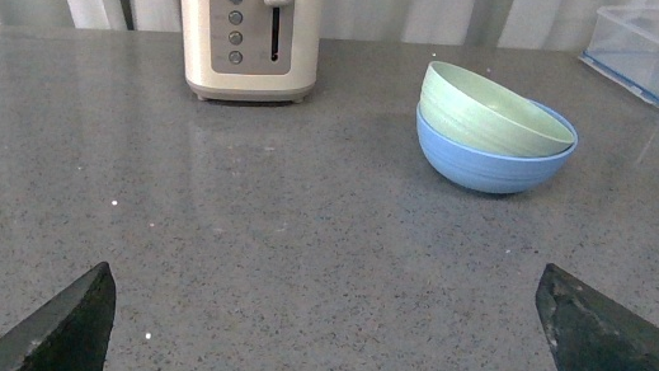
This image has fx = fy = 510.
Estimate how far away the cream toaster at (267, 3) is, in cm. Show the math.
True size ~ 14.3 cm
Edges: (182, 3), (321, 3)
Size in the image = 321 - 182 = 139 px
Distance = focal length * true size / size in the image = 510 * 14.3 / 139 = 52.5 cm
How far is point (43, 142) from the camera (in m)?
0.496
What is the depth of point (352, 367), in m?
0.293
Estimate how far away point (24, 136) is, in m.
0.504
